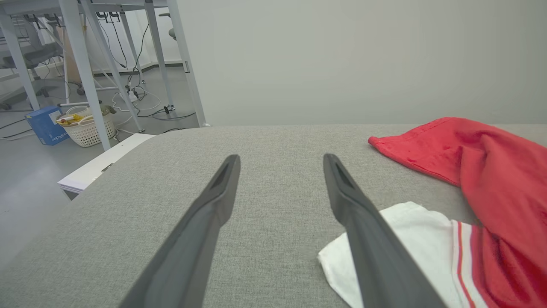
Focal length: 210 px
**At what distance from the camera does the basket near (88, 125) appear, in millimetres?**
1108 mm.

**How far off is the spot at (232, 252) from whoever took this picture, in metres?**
The spot at (232, 252) sits about 0.208 m away.

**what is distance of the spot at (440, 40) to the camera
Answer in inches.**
The depth is 20.4 in.

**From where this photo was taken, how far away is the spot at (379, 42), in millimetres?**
I'd estimate 543 mm.

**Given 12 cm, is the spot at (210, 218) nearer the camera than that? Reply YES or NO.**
YES

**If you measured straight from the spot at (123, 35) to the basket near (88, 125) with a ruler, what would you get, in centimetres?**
Approximately 168.2 cm.

